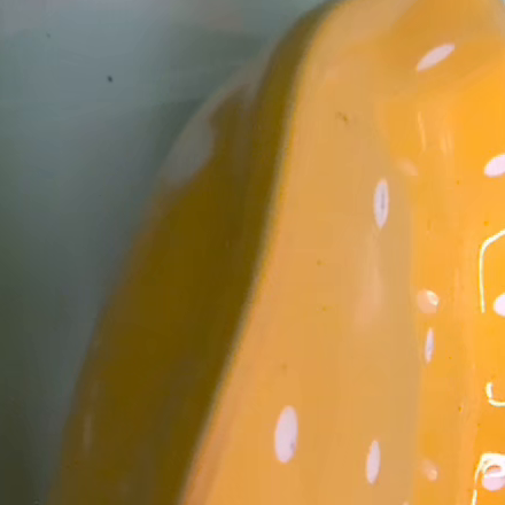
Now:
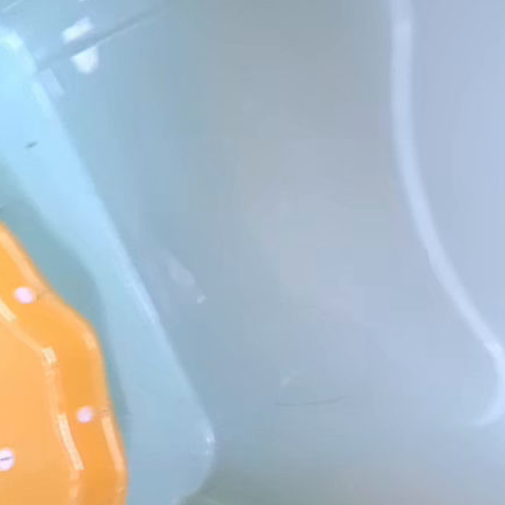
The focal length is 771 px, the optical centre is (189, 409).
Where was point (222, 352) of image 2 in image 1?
out of view
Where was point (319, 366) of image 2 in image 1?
out of view
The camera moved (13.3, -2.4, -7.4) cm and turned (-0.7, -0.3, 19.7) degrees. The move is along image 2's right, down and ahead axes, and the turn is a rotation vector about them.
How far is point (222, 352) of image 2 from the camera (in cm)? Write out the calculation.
Same point in image 1: out of view, so can't triangulate
Depth by eye ≈ 31.8 cm
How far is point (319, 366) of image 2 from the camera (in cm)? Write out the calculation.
Same point in image 1: out of view, so can't triangulate
Depth by eye ≈ 28.0 cm
